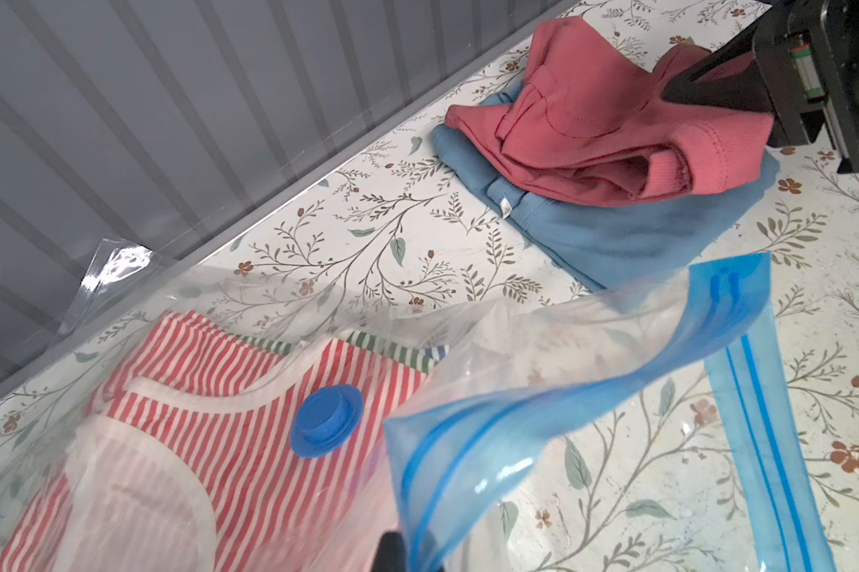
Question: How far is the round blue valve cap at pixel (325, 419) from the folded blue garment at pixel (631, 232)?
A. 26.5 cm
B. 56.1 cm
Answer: A.

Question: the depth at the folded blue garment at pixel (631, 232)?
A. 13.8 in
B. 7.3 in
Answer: A.

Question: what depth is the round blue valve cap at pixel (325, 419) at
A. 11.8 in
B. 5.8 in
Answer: A.

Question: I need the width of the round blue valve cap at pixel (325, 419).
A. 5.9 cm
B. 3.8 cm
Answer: B.

